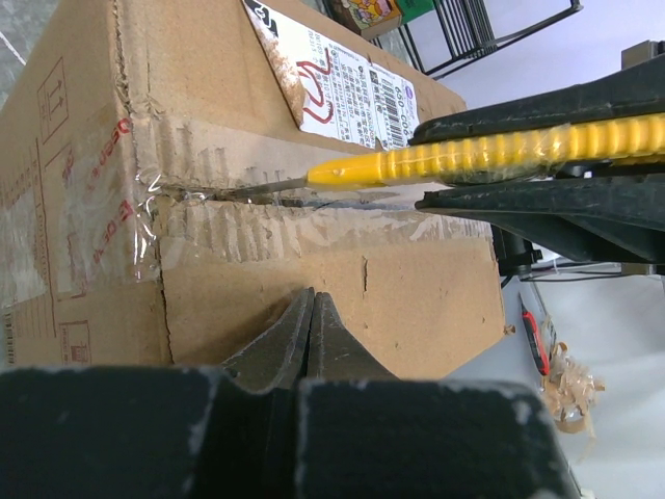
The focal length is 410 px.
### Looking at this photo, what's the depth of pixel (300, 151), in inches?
6.3 inches

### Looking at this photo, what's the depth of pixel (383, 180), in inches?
4.5 inches

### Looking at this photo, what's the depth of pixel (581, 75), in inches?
25.7 inches

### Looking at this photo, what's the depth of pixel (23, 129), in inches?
6.4 inches

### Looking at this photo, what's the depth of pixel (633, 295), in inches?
37.5 inches

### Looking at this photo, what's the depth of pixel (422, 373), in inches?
7.9 inches

